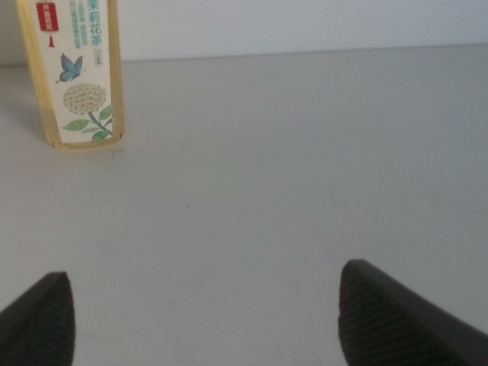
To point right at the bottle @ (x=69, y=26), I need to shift 7.7 cm left and 6.1 cm up.
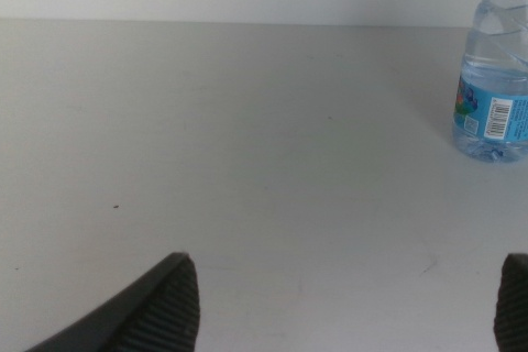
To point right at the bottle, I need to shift 11.7 cm right and 2.8 cm up.
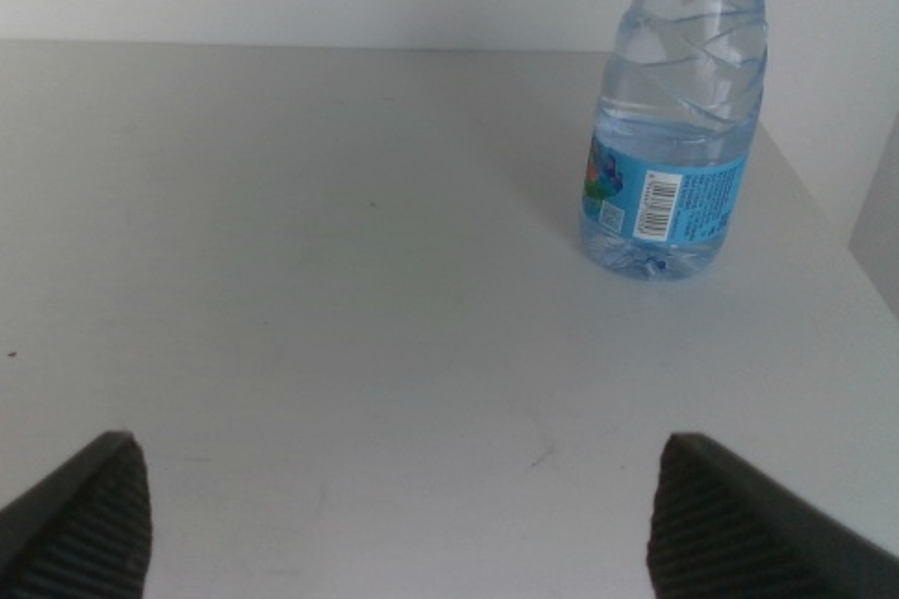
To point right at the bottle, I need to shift 11.8 cm right and 2.8 cm up.
